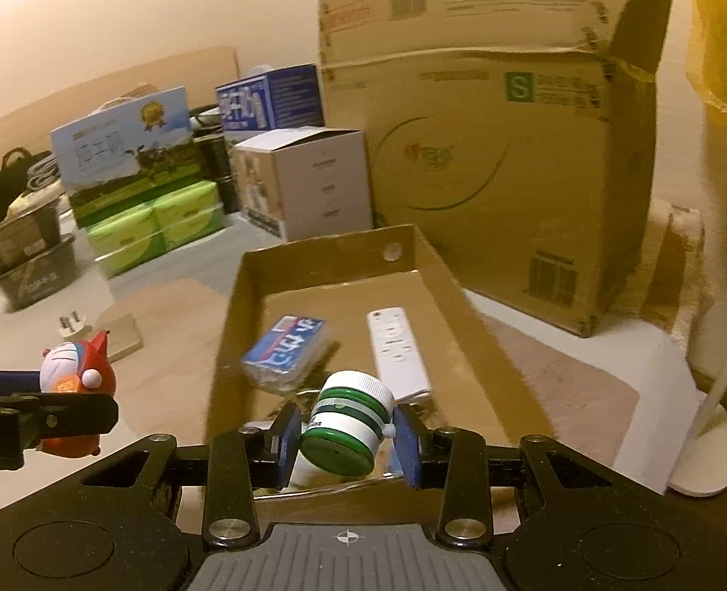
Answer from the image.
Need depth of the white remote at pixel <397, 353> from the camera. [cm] About 35.3 cm.
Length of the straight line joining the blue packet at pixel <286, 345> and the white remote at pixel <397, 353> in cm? About 10.0 cm.
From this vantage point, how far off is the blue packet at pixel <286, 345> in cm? About 35.5 cm.
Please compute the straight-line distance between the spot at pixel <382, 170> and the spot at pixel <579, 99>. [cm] About 27.2 cm.
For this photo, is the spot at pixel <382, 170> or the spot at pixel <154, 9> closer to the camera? The spot at pixel <382, 170>.
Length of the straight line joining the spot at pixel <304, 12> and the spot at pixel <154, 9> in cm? About 74.7 cm.
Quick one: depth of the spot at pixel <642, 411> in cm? About 27.7 cm.
